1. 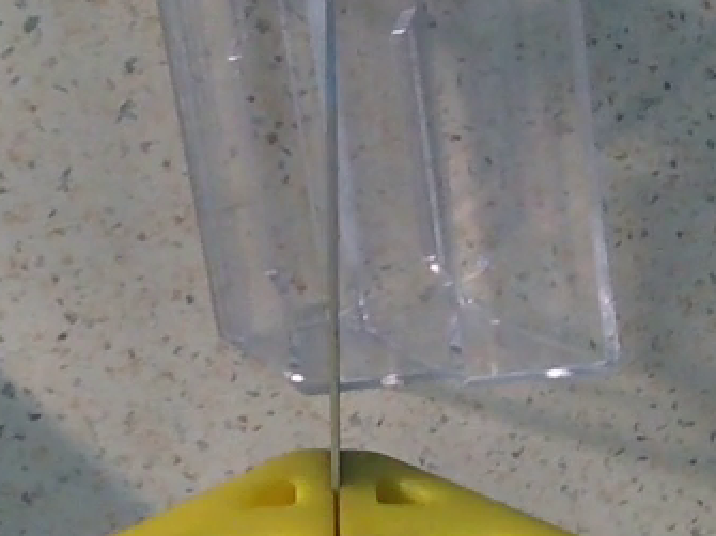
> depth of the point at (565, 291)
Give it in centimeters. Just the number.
24.0
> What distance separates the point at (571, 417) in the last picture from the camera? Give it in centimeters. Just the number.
25.1
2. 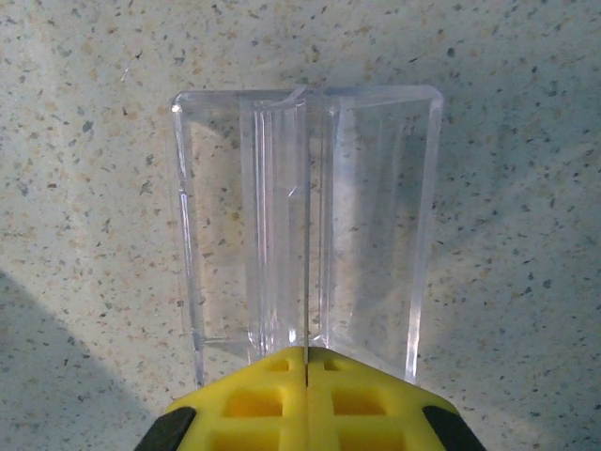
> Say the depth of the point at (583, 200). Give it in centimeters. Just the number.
15.5
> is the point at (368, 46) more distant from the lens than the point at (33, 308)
no
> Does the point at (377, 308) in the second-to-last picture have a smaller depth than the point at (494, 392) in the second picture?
no
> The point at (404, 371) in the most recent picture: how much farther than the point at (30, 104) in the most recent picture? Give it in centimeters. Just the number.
3.6
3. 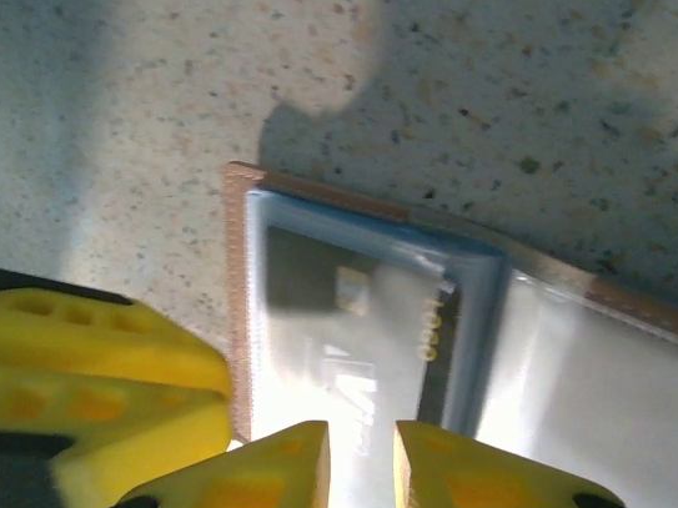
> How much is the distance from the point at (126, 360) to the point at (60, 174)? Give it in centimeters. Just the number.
13.2
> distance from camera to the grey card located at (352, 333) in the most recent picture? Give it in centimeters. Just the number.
11.8
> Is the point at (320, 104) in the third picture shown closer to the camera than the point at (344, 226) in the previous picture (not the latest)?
yes
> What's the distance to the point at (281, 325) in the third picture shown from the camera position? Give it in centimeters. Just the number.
13.3
